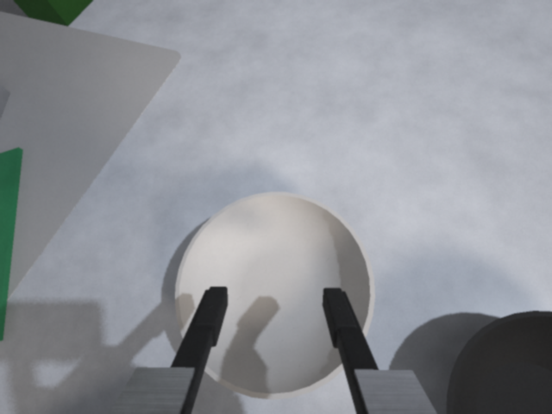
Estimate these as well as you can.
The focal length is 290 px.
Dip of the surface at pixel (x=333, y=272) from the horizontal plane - 35°
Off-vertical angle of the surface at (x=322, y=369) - 28°
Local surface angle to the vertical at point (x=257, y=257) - 90°
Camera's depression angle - 65°
